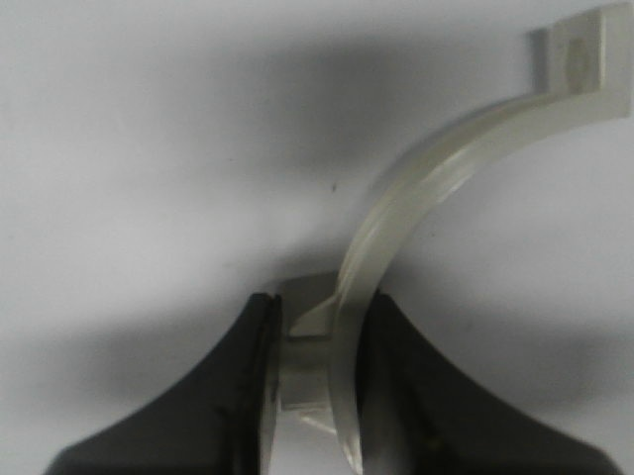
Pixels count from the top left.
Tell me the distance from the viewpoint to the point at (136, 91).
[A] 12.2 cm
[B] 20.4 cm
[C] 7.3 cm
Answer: [A]
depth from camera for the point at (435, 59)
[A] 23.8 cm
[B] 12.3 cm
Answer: [B]
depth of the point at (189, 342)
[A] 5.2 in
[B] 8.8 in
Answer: [A]
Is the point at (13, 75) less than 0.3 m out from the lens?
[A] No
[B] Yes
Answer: [B]
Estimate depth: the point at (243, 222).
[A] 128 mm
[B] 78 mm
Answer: [A]
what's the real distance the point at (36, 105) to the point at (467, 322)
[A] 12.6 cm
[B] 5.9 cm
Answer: [A]
